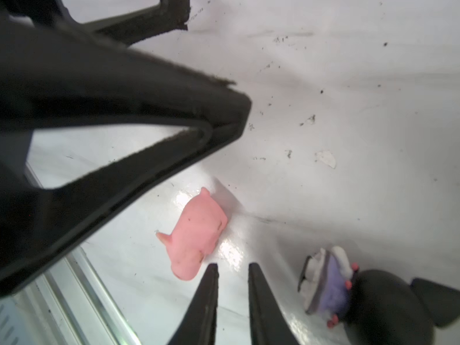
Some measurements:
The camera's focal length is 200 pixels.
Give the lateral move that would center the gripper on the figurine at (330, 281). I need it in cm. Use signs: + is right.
+4.7
